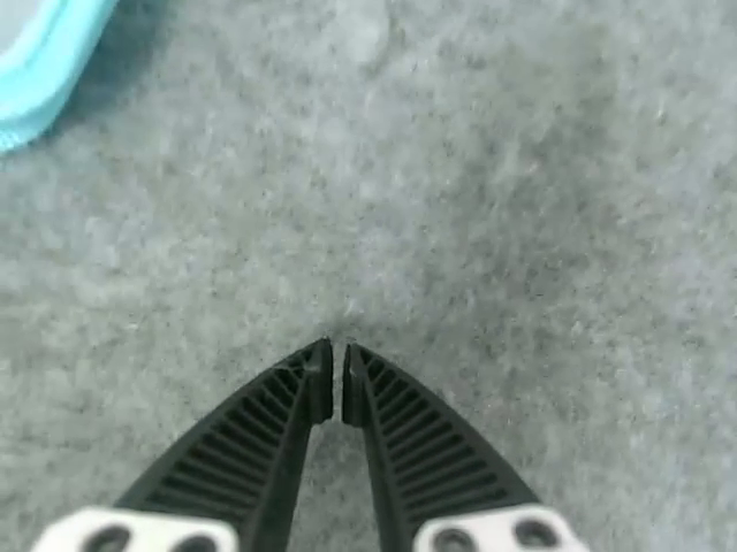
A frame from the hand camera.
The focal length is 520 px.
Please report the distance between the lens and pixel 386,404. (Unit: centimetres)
The camera is 10.9 centimetres from pixel 386,404.
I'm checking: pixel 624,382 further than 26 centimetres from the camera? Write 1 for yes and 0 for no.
0
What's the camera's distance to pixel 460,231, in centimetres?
It's roughly 14.6 centimetres from the lens.
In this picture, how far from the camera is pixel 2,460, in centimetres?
About 12.2 centimetres.
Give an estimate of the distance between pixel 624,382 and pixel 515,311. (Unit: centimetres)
4.0 centimetres
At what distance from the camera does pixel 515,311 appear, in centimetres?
That's 14.8 centimetres.
